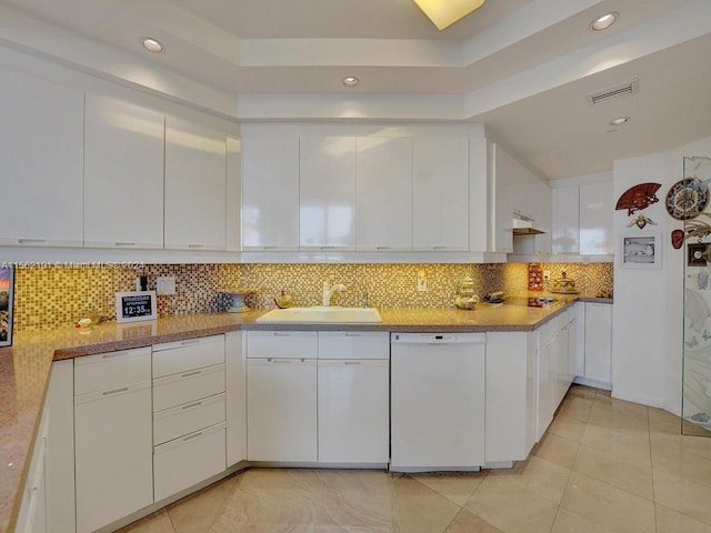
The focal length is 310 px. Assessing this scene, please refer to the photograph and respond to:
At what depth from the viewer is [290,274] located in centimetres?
254

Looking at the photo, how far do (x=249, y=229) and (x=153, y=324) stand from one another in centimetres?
85

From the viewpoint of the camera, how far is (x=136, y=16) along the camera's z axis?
151cm

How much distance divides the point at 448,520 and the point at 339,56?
2.62 metres

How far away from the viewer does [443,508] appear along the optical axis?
1699 mm

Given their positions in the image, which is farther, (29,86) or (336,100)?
(336,100)

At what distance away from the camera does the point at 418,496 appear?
1784 millimetres

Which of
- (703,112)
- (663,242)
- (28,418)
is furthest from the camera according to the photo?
(663,242)

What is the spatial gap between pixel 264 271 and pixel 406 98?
167 cm

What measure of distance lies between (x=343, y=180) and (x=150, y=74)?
1.29 meters

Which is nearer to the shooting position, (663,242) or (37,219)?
(37,219)

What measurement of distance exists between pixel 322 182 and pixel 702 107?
8.31 ft

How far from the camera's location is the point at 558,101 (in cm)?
194

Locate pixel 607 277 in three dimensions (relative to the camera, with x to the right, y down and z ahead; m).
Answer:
(2.97, 0.12, 3.68)

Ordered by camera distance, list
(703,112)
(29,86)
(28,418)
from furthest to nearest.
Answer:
(703,112), (29,86), (28,418)

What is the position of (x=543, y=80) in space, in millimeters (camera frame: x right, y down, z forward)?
(1100, -1087, 1823)

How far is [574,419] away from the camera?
267 centimetres

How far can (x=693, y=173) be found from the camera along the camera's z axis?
2.52 metres

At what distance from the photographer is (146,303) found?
6.67 feet

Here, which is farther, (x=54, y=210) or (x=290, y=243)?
(x=290, y=243)

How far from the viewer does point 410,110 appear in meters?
2.16

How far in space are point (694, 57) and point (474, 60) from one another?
103 cm

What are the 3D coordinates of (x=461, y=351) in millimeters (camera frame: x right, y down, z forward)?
(653, 523, 1920)
